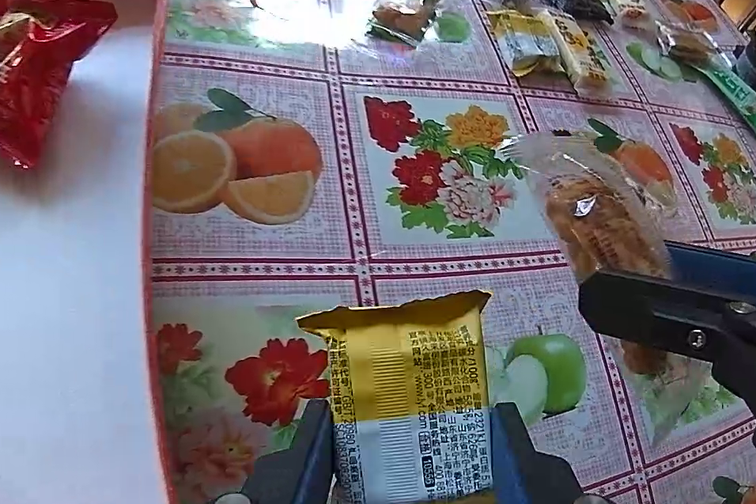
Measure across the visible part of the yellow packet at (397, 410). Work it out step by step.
Physical span ~ 3.8 cm
Opposite edges: (334, 418), (487, 399)
Span in pixels = sqrt((487 - 334)**2 + (418 - 399)**2) = 154 px
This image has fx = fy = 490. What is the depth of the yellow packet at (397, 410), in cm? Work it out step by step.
Distance = focal length * physical span / span in pixels = 490 * 3.8 / 154 = 12.1 cm
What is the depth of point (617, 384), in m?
0.232
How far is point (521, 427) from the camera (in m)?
0.106
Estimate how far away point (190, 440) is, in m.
0.163
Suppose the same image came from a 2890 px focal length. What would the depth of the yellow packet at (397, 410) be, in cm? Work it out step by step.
Distance = focal length * physical span / span in pixels = 2890 * 3.8 / 154 = 71.3 cm
